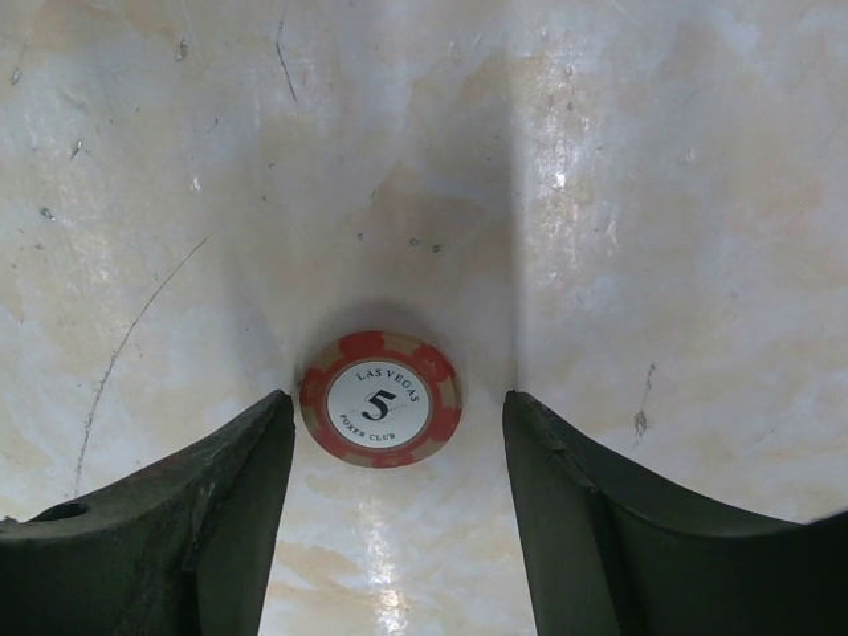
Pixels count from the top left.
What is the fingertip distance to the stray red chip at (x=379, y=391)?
0.7 cm
